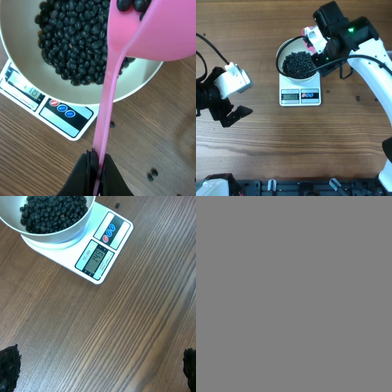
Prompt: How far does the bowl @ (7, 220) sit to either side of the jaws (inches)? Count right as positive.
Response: -6.1

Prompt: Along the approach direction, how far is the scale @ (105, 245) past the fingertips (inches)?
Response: 11.5

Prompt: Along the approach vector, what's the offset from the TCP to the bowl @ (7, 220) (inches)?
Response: 9.0

